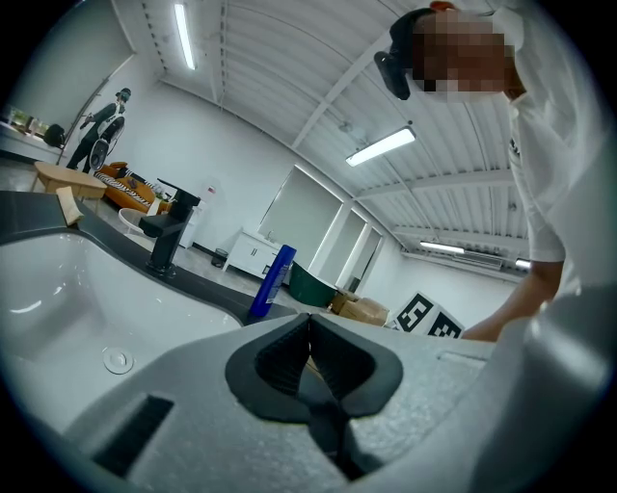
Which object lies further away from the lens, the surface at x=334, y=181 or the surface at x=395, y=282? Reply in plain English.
Of the pair the surface at x=334, y=181 and the surface at x=395, y=282, the one farther out is the surface at x=395, y=282.
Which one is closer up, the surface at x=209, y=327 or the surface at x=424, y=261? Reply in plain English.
Between the surface at x=209, y=327 and the surface at x=424, y=261, the one that comes first in depth is the surface at x=209, y=327.
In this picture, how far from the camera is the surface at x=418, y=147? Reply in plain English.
From the lens, the surface at x=418, y=147 is about 1.55 m away.
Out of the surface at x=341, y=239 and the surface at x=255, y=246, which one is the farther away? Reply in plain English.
Of the surface at x=341, y=239 and the surface at x=255, y=246, the more remote from the camera is the surface at x=341, y=239.
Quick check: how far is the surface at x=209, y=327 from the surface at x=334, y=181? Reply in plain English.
The surface at x=334, y=181 lies at a distance from the surface at x=209, y=327 of about 3.81 m.
